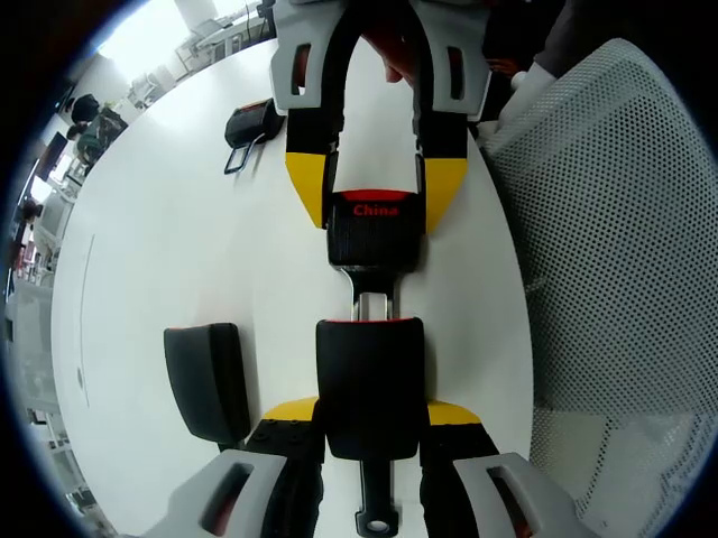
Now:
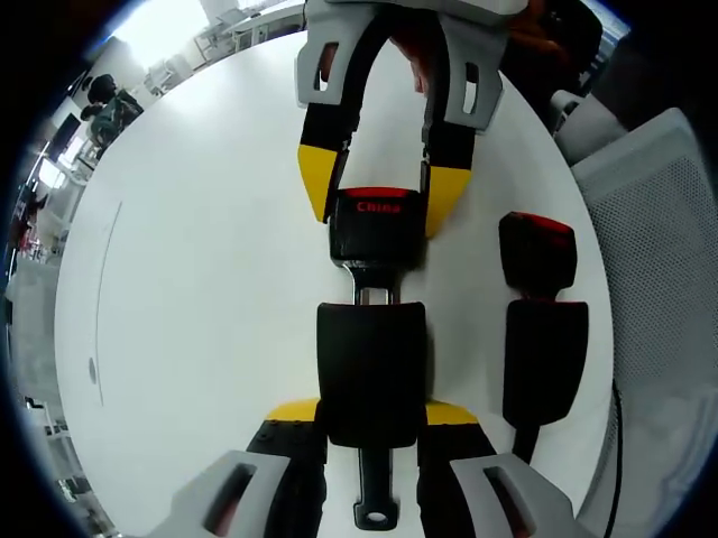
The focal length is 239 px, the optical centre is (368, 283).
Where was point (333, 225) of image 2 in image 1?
moved
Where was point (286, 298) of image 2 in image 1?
[173, 321]
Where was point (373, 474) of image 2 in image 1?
moved
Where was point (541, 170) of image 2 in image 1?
hidden
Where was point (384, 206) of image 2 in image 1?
moved
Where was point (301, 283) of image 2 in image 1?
[180, 309]
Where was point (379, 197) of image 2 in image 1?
moved
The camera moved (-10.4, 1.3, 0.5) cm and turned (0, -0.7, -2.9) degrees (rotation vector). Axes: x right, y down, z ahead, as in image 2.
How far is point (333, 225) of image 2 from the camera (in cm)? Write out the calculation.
Same point in image 1: it moved, so can't triangulate
Depth by eye: about 12.2 cm
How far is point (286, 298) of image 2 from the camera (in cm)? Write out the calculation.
Same point in image 1: (173, 321)
Lens distortion: too large to triangulate
Depth by eye: about 13.7 cm
